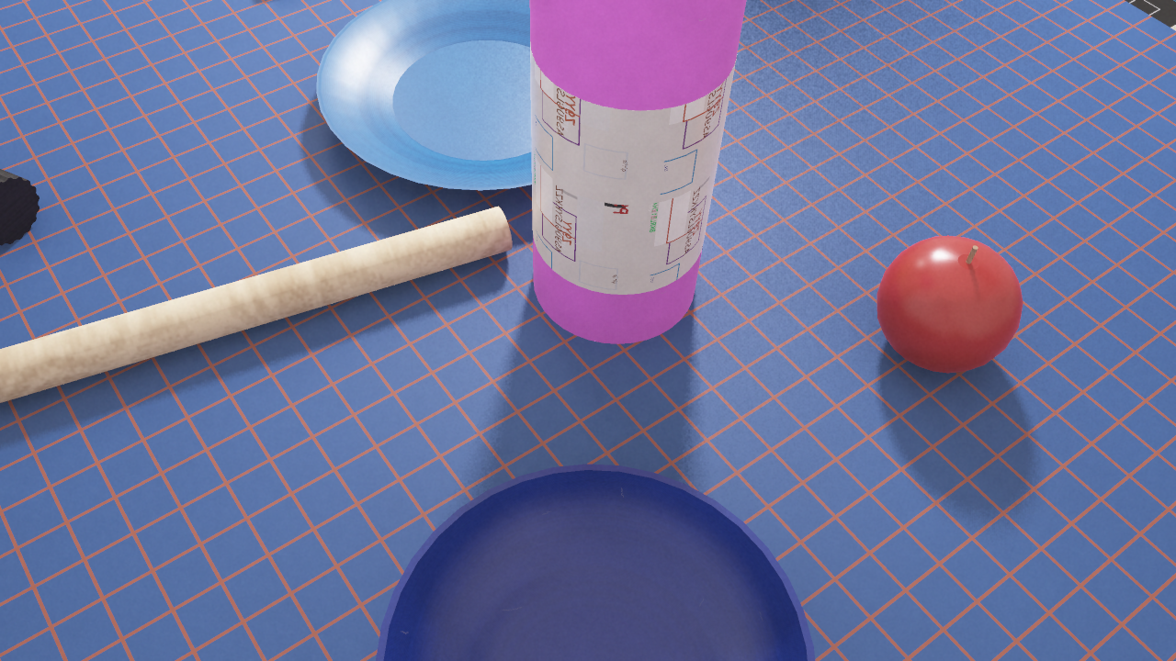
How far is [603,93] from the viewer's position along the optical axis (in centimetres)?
41.2

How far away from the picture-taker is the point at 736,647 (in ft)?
1.403

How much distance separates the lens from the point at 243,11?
2.299 feet

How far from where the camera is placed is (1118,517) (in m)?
0.486

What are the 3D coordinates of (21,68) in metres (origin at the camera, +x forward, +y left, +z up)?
(0.657, 0.357, 0.166)

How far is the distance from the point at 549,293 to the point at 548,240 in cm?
3.9

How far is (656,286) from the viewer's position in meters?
0.508

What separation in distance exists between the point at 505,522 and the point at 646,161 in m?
0.165

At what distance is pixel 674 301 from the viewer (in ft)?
1.735

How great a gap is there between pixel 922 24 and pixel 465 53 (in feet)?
1.033

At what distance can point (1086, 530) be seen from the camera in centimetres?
48.2

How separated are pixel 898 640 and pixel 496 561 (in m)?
0.176

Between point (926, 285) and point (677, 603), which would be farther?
point (926, 285)

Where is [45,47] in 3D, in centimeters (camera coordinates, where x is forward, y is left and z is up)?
(67.1, 34.9, 18.3)

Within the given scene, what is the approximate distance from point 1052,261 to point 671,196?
0.844 ft

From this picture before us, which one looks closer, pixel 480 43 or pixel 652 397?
pixel 652 397

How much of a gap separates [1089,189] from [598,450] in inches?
13.73

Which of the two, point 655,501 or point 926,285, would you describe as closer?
point 655,501

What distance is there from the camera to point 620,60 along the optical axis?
15.67 inches

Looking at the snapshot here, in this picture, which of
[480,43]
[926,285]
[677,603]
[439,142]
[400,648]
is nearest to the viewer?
[400,648]

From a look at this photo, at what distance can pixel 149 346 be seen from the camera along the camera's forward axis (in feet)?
1.665

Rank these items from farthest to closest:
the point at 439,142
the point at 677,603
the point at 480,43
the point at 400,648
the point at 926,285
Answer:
the point at 480,43 > the point at 439,142 > the point at 926,285 > the point at 677,603 > the point at 400,648

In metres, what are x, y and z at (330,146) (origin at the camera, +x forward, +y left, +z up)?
(0.623, 0.154, 0.110)
